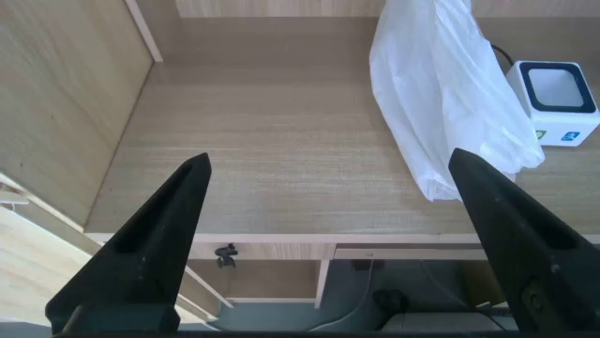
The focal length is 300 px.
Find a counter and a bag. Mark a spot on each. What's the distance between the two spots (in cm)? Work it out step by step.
Counter: pixel (272, 141), depth ≈ 43.2 cm
Bag: pixel (441, 103), depth ≈ 35.3 cm
Offset in the image plane ≈ 20.8 cm
Depth offset = 43.2 - 35.3 = 7.9 cm
Distance = sqrt(offset in the image plane^2 + depth offset^2) = sqrt(20.8^2 + 7.9^2) = 22.2 cm
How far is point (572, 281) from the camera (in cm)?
6.6
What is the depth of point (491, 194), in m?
0.094
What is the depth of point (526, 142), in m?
0.296
